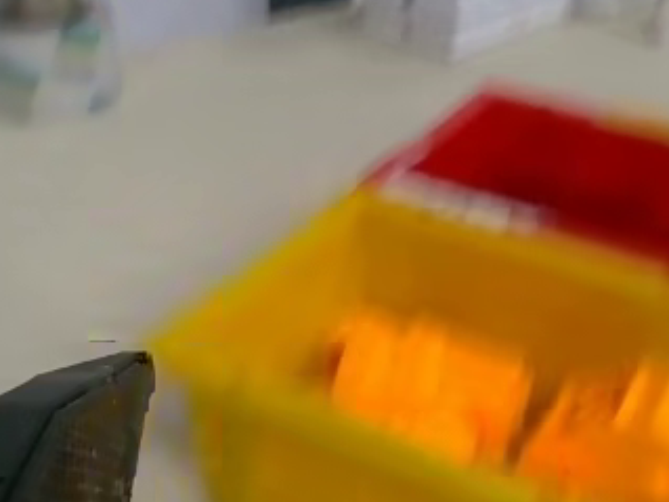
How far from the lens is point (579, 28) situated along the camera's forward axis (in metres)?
0.717

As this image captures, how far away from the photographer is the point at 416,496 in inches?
7.53

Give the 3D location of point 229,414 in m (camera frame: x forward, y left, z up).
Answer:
(0.215, 0.027, -0.043)

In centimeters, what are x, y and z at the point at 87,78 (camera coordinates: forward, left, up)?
(53.8, 15.6, 10.8)

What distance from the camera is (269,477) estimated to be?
0.225 metres

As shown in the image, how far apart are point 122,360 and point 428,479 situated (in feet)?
0.339

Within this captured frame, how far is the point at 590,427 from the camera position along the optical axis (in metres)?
0.244

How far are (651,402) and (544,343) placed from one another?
0.044m

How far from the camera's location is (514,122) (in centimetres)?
37.9

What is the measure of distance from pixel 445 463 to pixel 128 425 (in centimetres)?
10.3

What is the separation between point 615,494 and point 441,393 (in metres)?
0.059

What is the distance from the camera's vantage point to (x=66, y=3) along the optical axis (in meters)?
0.527

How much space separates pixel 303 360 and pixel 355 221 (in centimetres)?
5.3

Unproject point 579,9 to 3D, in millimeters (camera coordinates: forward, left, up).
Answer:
(755, -221, 216)

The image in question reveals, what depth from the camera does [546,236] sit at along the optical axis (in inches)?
10.72

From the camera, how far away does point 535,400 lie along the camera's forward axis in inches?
11.12

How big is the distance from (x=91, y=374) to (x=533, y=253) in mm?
205

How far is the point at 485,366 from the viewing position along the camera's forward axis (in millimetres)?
284
